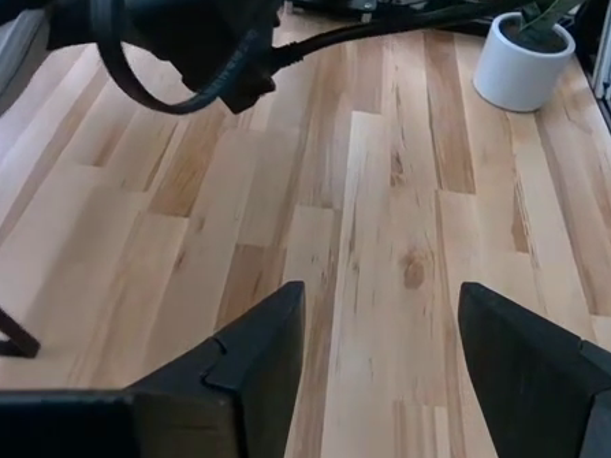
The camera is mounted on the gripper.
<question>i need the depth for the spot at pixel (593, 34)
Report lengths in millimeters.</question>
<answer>562 millimeters</answer>
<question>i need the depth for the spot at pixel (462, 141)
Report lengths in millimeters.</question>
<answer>476 millimeters</answer>
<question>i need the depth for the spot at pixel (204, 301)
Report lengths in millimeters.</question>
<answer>351 millimeters</answer>
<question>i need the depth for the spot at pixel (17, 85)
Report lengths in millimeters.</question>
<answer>231 millimeters</answer>
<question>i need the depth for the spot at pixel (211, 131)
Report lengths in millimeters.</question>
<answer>461 millimeters</answer>
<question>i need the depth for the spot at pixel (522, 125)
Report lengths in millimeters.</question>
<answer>500 millimeters</answer>
